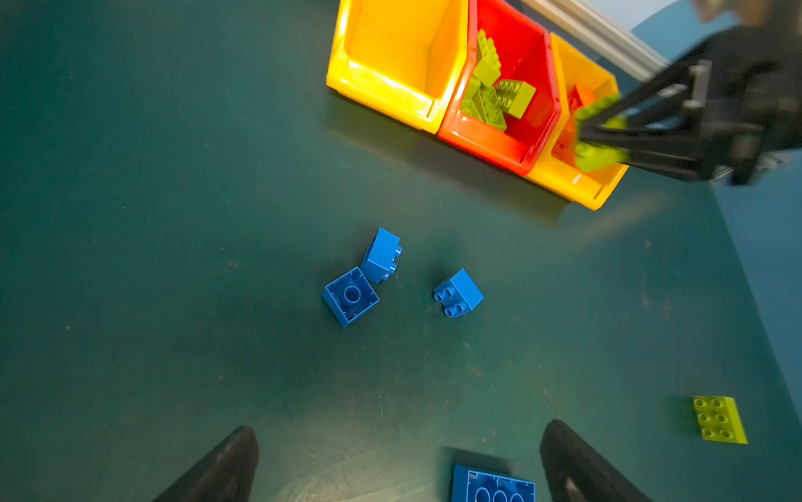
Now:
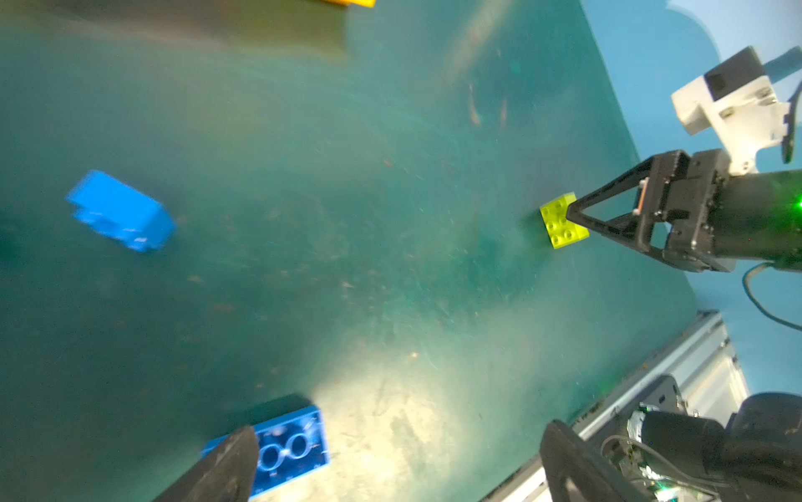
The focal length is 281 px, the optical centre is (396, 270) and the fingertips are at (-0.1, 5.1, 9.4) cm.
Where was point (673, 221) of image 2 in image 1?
out of view
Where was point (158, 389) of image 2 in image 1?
[434, 409]
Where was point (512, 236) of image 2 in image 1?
[662, 410]
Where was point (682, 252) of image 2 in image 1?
out of view
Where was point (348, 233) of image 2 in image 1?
[552, 353]
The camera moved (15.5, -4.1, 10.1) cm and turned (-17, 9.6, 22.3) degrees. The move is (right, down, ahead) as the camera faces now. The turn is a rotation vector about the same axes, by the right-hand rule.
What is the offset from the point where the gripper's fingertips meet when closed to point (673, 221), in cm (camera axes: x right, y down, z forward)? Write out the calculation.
Same point in image 1: out of view, so can't triangulate
Estimated depth ≈ 19.6 cm
Right of the camera = (x - centre x) × depth / focal length = (673 - 396) × 19.6 / 281 = 19.3 cm
Down from the camera = (y - centre y) × depth / focal length = (221 - 270) × 19.6 / 281 = -3.4 cm
From the fingertips = (right, down, depth) - fingertips = (19.3, -3.4, 19.6) - (-0.1, 5.1, 9.4) = (19.4, -8.5, 10.2) cm
Between the fingers? no
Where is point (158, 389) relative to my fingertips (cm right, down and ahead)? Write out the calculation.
Same point in image 1: (434, 409)
Lens distortion: small
With the camera's turn undone = (434, 409) rotated by (17, -9.6, -22.3) degrees = (416, 303)
Parallax in x = 416 - 158 = 258 px
Pixels from centre = 416 - 396 = 20 px
Depth = (focal length × move right - pixels from centre × move ahead) / parallax = (281 × 15.5 - 20 × 10.1) / 258 = (4355.5 - 202) / 258 = 4153.5 / 258 = 16.1 cm
Right of the camera ≈ -13.7 cm
Down from the camera ≈ 6.3 cm
From the fingertips = (right, down, depth) - fingertips = (-13.7, 6.3, 16.1) - (-0.1, 5.1, 9.4) = (-13.6, 1.2, 6.7) cm
Between the fingers? no
